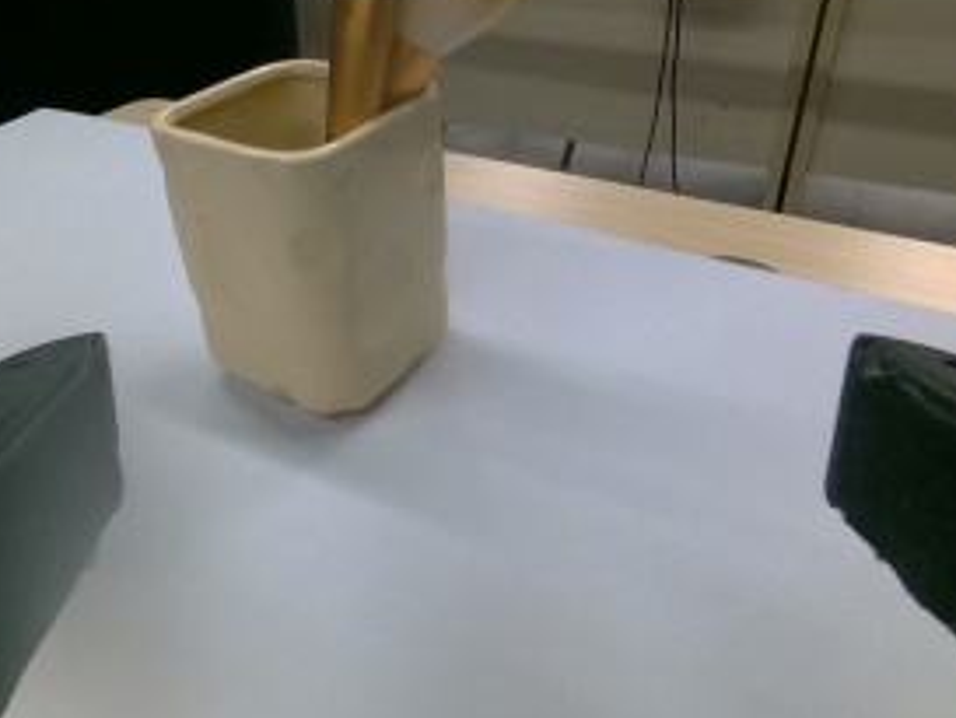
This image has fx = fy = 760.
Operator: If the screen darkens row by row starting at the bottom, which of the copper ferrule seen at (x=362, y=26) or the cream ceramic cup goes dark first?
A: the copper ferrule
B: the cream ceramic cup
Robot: B
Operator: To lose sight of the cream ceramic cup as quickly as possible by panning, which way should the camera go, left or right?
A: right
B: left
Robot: A
